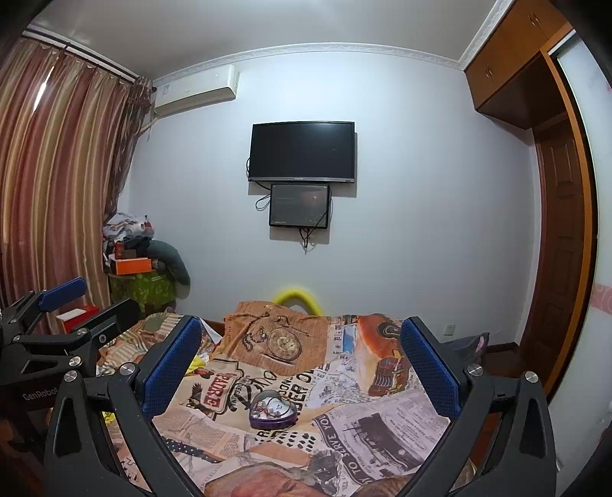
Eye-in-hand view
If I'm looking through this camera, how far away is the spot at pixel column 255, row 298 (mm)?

The depth is 1723 mm.

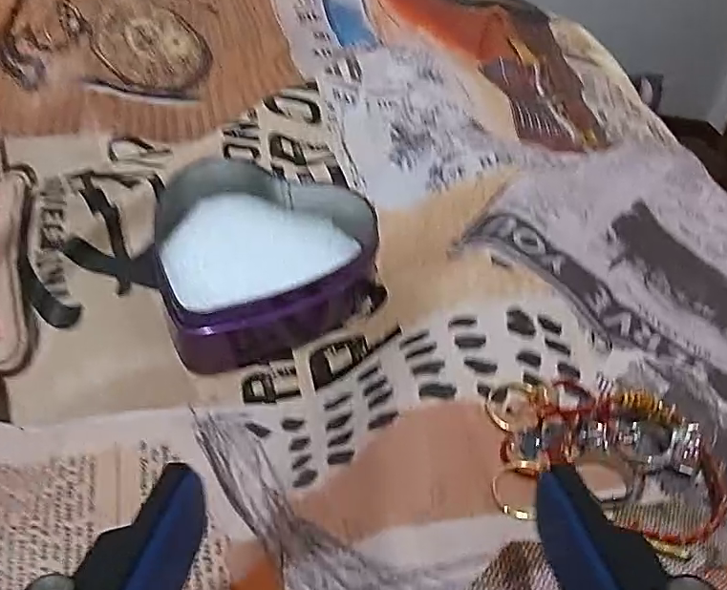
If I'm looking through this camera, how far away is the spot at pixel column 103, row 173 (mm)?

The depth is 358 mm.

